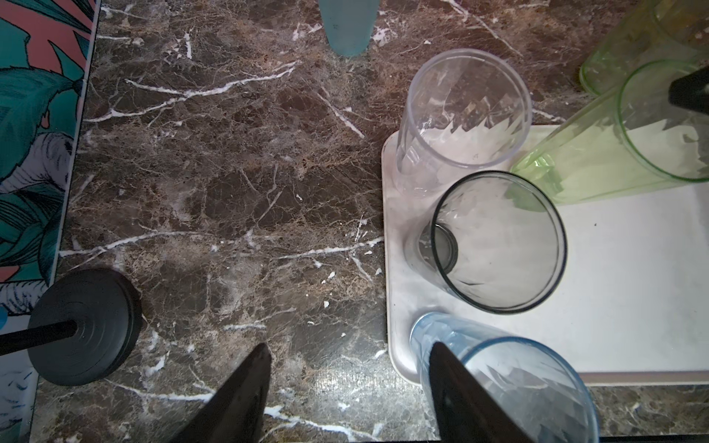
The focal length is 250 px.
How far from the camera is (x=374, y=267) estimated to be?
0.289m

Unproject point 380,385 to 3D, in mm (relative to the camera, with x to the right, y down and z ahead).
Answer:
(36, 173, 268)

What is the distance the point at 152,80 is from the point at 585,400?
20.10 inches

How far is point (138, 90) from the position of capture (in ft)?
1.083

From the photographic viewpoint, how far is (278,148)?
315 mm

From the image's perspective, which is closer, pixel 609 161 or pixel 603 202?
pixel 609 161

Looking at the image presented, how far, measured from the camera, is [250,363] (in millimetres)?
82

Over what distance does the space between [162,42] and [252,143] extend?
0.637 ft

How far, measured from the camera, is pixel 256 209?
11.87 inches

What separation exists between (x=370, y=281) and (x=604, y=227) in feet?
0.920

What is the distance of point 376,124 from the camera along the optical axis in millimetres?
319

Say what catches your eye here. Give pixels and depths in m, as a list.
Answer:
- black stand (86, 325): 0.262 m

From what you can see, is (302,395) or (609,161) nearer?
(609,161)

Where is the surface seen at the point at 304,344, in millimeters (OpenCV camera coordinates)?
(-49, 135, 276)

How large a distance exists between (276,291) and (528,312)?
0.929 feet

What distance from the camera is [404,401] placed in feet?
0.871

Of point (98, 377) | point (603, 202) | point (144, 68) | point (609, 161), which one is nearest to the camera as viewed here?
point (609, 161)

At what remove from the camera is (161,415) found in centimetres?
26.5
